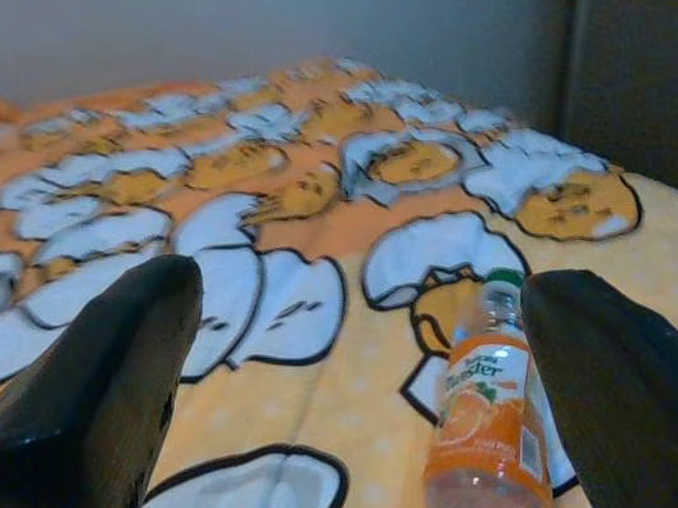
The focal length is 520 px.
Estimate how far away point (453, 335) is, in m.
0.33
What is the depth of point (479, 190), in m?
0.50
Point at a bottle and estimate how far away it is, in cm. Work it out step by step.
Location: (492, 431)
Edge pixels: (438, 420), (539, 410)
Size in the image = √((539 − 438)² + (420 − 410)²) = 101 px
Actual size ≈ 4.8 cm
Depth = focal length × actual size ÷ size in the image = 520 × 4.8 ÷ 101 = 24.7 cm
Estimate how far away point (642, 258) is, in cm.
38.0
